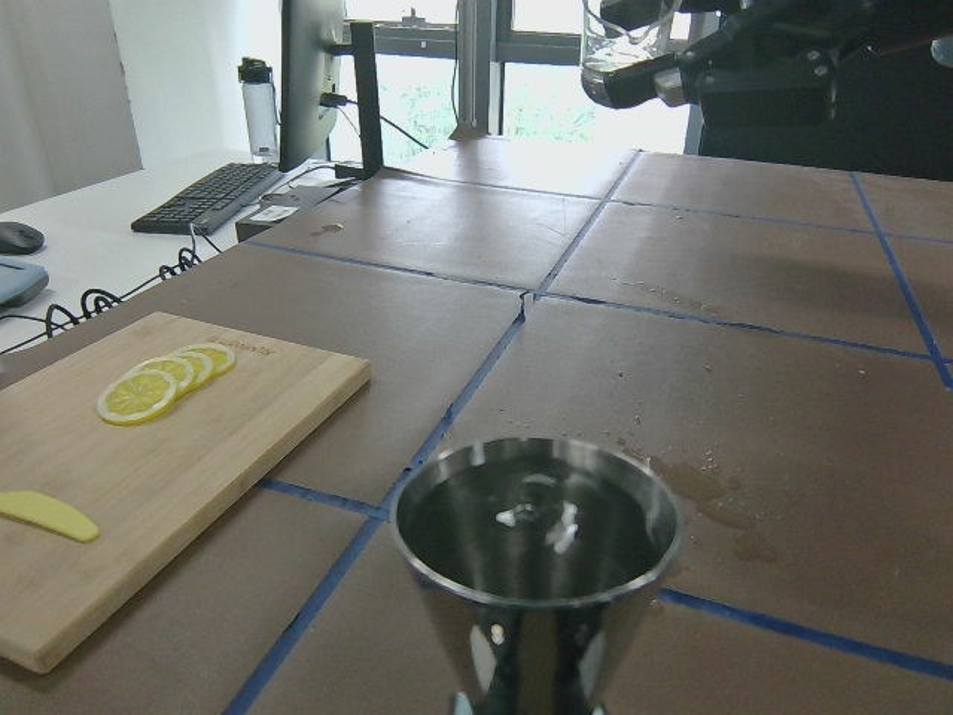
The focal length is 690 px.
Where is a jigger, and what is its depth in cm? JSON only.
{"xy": [538, 544], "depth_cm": 15.6}
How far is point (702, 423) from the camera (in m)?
0.561
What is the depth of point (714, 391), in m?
0.605
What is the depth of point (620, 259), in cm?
88.1
